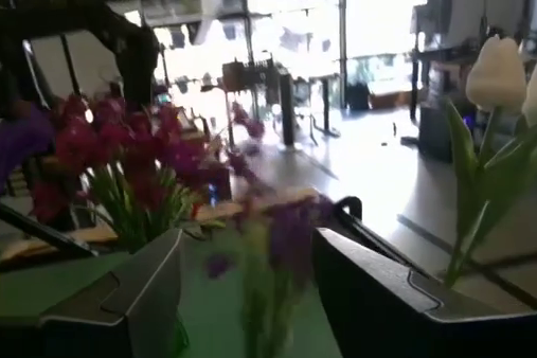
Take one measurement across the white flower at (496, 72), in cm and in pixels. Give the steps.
Actual size ≈ 4.4 cm
Endpoints: (495, 107), (498, 38)
Apparent size = √((498 − 495)² + (107 − 38)²) = 69 px
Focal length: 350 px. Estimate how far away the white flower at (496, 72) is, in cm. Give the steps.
Depth = focal length × actual size ÷ apparent size = 350 × 4.4 ÷ 69 = 22.3 cm
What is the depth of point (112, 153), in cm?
28.9
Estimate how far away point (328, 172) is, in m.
3.329
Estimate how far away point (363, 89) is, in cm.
431.7
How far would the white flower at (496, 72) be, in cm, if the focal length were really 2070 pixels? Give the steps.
Depth = focal length × actual size ÷ apparent size = 2070 × 4.4 ÷ 69 = 132.0 cm
